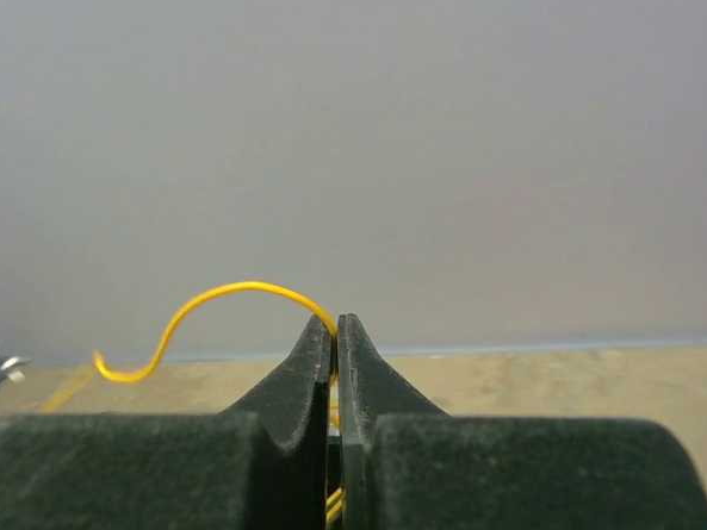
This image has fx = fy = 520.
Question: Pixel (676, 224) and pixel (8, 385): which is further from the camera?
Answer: pixel (8, 385)

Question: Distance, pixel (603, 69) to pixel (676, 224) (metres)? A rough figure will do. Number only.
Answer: 0.18

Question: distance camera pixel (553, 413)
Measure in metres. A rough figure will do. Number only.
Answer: 0.56

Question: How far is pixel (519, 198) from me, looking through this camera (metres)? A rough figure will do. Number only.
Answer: 0.50

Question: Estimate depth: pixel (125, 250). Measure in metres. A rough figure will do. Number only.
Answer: 0.63

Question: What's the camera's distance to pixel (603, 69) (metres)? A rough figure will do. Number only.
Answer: 0.42

